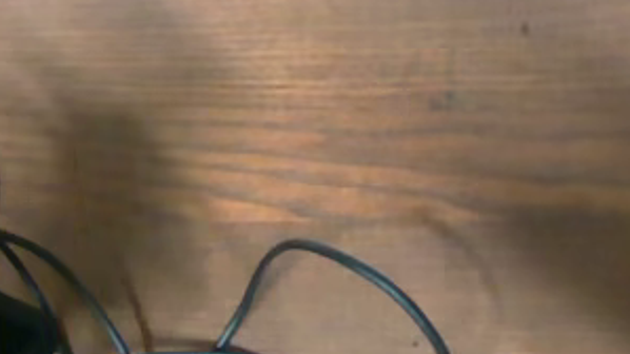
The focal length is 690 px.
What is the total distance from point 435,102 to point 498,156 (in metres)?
0.049

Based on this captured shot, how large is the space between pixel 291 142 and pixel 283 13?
9.1 centimetres

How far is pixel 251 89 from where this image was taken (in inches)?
16.38

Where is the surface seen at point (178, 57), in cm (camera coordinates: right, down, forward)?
(-8.5, -7.4, 43.7)

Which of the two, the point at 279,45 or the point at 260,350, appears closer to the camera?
the point at 260,350

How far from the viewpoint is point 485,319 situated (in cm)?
33.2

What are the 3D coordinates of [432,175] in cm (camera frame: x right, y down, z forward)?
(6.4, 0.0, 37.0)

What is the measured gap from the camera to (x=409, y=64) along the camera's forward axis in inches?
15.82

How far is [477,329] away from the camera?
0.331 meters

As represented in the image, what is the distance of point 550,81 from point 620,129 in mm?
46

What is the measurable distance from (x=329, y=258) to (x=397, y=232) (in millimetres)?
38

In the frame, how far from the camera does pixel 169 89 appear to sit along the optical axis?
16.85 inches

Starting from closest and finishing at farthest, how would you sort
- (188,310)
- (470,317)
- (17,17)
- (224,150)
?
1. (470,317)
2. (188,310)
3. (224,150)
4. (17,17)

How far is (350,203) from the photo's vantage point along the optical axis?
0.373m

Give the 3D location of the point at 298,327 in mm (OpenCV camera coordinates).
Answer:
(-8, 78, 349)

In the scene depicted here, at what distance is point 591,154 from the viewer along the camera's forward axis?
0.357 meters

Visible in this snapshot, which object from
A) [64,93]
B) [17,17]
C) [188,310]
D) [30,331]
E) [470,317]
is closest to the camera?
[30,331]

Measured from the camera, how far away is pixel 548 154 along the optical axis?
1.187 ft

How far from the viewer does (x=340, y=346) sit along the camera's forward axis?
34.1 cm

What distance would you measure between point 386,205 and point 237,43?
14.6 centimetres

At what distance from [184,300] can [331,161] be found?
4.37 inches

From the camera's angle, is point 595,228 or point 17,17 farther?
point 17,17
